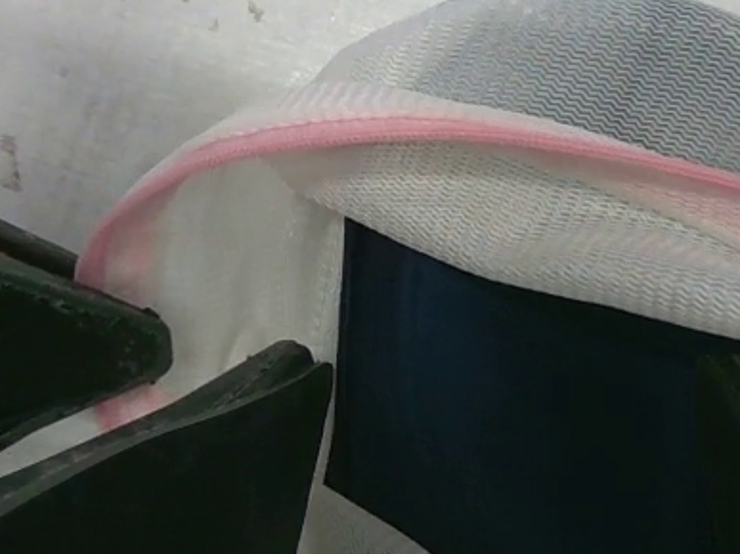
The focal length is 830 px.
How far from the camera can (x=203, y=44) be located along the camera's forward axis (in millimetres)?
219

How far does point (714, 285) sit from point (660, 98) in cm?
3.0

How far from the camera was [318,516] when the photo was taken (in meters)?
0.17

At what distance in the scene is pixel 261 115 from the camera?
0.471 feet

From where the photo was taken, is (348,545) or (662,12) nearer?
(662,12)

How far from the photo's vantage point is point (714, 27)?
12.4 cm

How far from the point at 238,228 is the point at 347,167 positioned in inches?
1.22

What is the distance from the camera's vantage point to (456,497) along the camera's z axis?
0.16m

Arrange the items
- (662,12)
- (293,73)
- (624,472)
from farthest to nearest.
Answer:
(293,73), (624,472), (662,12)

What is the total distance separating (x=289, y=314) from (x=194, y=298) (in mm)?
19

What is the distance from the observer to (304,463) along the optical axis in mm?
144

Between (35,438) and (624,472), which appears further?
(35,438)

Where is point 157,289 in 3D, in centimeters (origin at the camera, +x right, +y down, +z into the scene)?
(-4.0, 0.2, 17.2)

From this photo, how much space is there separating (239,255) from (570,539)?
0.274 ft

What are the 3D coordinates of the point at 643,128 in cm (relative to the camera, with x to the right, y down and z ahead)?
(4.2, -2.3, 12.3)

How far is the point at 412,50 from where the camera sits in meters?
0.14

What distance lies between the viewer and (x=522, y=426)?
154 mm

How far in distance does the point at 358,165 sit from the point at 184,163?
29 millimetres

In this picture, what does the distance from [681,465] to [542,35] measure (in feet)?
0.27

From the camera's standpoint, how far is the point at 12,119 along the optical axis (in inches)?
8.95

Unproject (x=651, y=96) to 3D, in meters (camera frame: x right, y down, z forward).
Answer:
(0.044, -0.028, 0.123)

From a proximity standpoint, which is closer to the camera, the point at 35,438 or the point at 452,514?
the point at 452,514

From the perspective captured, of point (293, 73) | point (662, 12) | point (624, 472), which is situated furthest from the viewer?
point (293, 73)
